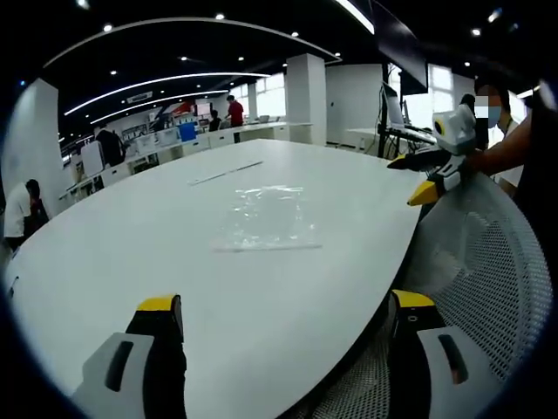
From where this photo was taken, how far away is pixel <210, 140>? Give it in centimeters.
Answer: Approximately 233.8 centimeters.
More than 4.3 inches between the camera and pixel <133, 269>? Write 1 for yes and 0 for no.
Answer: 1
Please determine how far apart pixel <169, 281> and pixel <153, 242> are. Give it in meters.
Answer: About 0.127 meters apart.
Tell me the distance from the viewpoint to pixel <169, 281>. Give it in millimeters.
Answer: Maybe 218 millimeters.
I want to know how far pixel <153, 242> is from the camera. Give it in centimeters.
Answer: It's about 29.7 centimeters away.
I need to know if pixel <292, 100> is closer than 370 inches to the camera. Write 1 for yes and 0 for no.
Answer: 1
